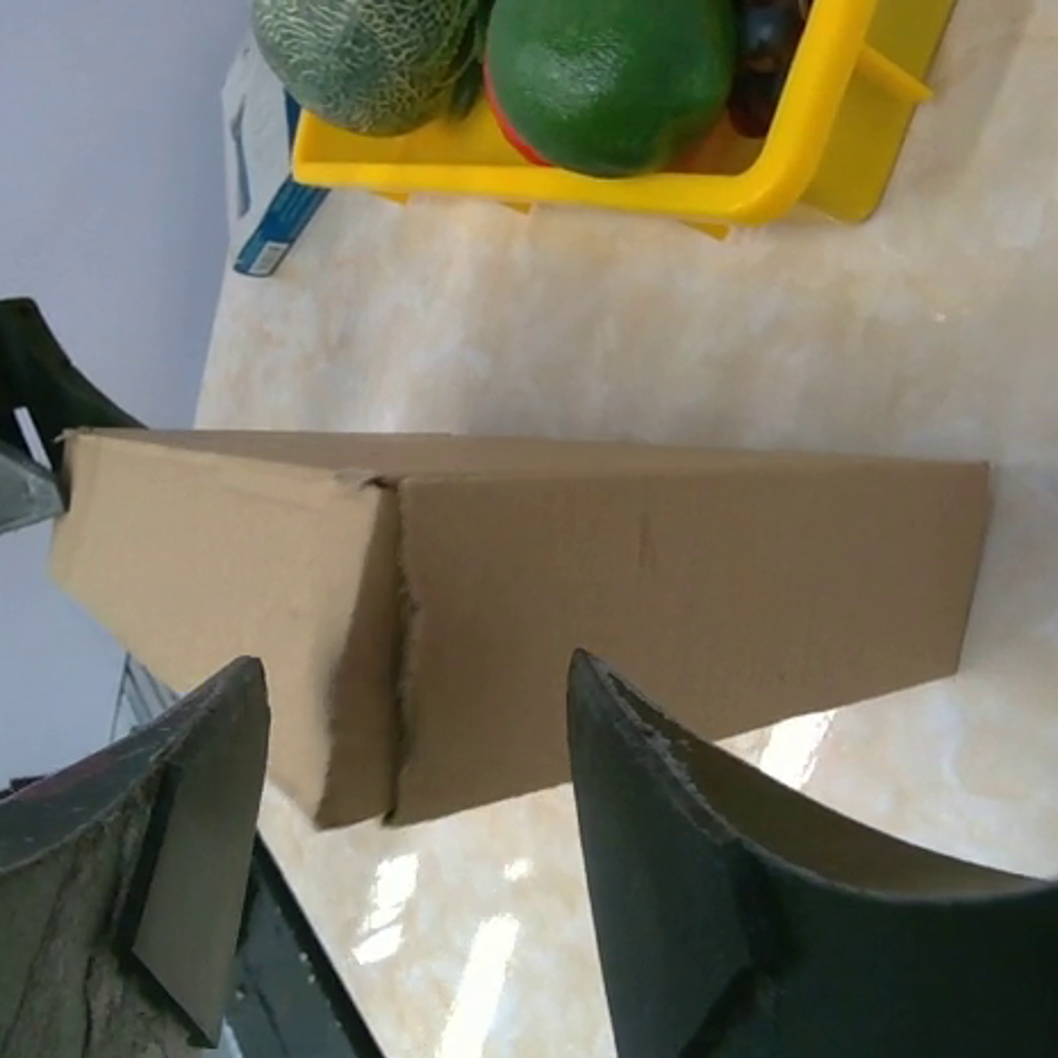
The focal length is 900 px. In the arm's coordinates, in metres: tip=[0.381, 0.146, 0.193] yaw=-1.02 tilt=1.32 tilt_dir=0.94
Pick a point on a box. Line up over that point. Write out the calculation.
Box: at (412, 581)
Where the gripper would land: (419, 674)
Gap right in the picture ≈ 0.008 m
Gap up in the picture ≈ 0.014 m
Picture right, in the arm's axes = (cos(yaw), sin(yaw)) = (cos(-1.02), sin(-1.02)) = (0.523, -0.852)
Picture up, in the arm's axes = (-sin(yaw), cos(yaw)) = (0.852, 0.523)
Move = gap right · picture right + gap up · picture up = 0.008 · (0.523, -0.852) + 0.014 · (0.852, 0.523) = (0.016, 0.001) m
New position = tip + move = (0.381, 0.146) + (0.016, 0.001) = (0.397, 0.147) m
Distance to move = √(0.016² + 0.001²) = 0.016 m
Lined up already (within 0.02 m)? 0.016 < 0.02, so yes
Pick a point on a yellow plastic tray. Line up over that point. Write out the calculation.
Yellow plastic tray: at (829, 153)
Where the gripper would land: (419, 674)
Gap right in the picture ≈ 0.007 m
Gap up in the picture ≈ 0.158 m
Picture right, in the arm's axes = (cos(yaw), sin(yaw)) = (cos(-1.02), sin(-1.02)) = (0.523, -0.852)
Picture up, in the arm's axes = (-sin(yaw), cos(yaw)) = (0.852, 0.523)
Move = gap right · picture right + gap up · picture up = 0.007 · (0.523, -0.852) + 0.158 · (0.852, 0.523) = (0.138, 0.077) m
New position = tip + move = (0.381, 0.146) + (0.138, 0.077) = (0.519, 0.223) m
Distance to move = √(0.138² + 0.077²) = 0.158 m
Lined up already (within 0.02 m)? 0.158 ≥ 0.02, so no
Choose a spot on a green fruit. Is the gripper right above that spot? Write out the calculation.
Green fruit: at (606, 85)
Where the gripper would land: (419, 674)
Gap right in the picture ≈ -0.020 m (as if seen from straight overhead; perspective puts the point's pixel right of the landing spot)
Gap up in the picture ≈ 0.167 m
Picture right, in the arm's axes = (cos(yaw), sin(yaw)) = (cos(-1.02), sin(-1.02)) = (0.523, -0.852)
Picture up, in the arm's axes = (-sin(yaw), cos(yaw)) = (0.852, 0.523)
Move = gap right · picture right + gap up · picture up = -0.020 · (0.523, -0.852) + 0.167 · (0.852, 0.523) = (0.132, 0.104) m
New position = tip + move = (0.381, 0.146) + (0.132, 0.104) = (0.513, 0.250) m
Distance to move = √(0.132² + 0.104²) = 0.168 m
Lined up (within 0.02 m)? 0.168 ≥ 0.02, so no
